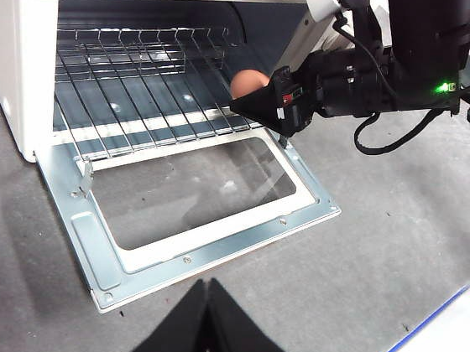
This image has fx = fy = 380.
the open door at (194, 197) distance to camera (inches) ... 17
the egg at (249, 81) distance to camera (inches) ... 17
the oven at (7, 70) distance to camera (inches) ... 12
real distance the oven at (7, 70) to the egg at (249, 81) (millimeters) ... 245
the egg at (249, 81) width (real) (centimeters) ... 4
